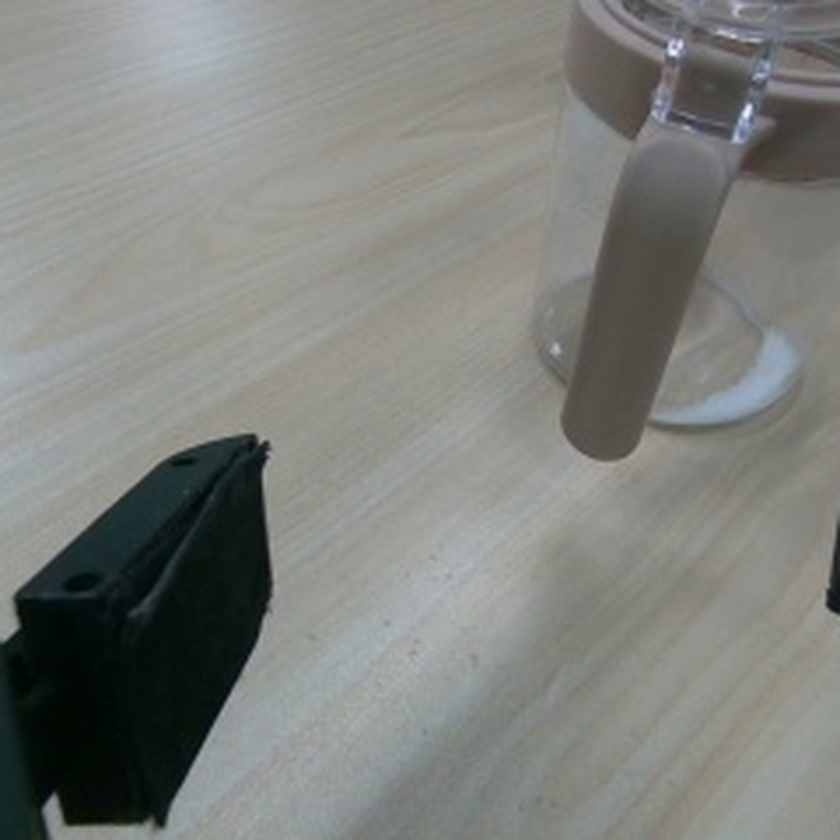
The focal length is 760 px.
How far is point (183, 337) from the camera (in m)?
0.21
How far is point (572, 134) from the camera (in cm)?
17.0
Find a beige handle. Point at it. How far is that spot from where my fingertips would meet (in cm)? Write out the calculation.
Where the fingertips would meet: at (558, 470), depth ≈ 11.4 cm
Beige handle: at (680, 166), depth ≈ 12.5 cm
Forward = object depth − fingertip depth = 12.5 − 11.4 = 1.1 cm
Right of the fingertips ≈ 2.1 cm
Down from the fingertips ≈ -4.9 cm
Straight-line distance = √(forward² + right² + down²) = √(1.1² + 2.1² + (-4.9)²) = 5.4 cm
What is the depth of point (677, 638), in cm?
16.3
